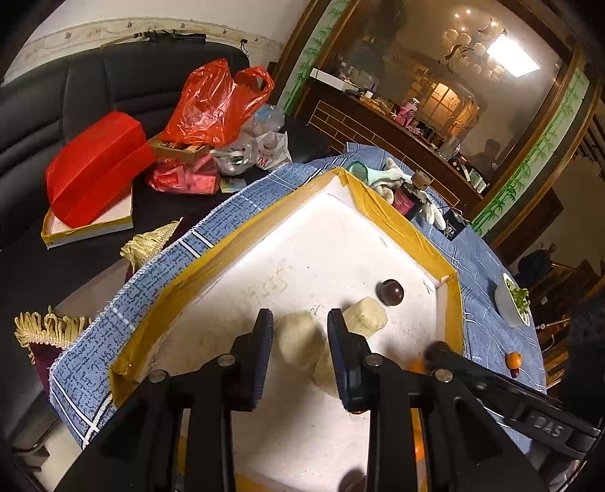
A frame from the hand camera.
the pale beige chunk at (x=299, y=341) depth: 147 millimetres
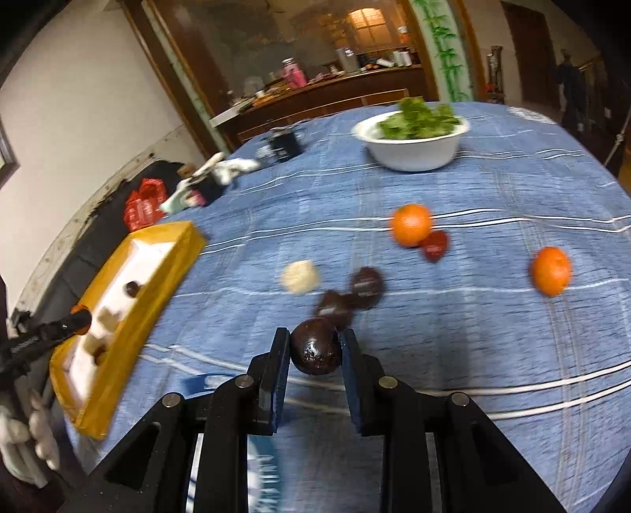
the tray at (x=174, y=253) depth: 260 millimetres
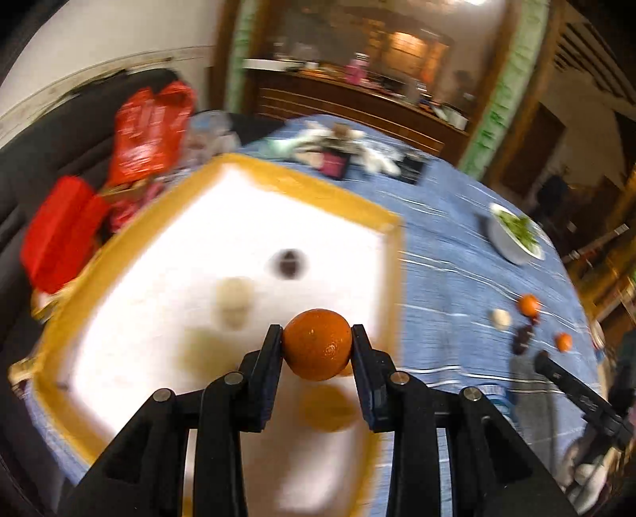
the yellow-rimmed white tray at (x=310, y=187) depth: 272 millimetres
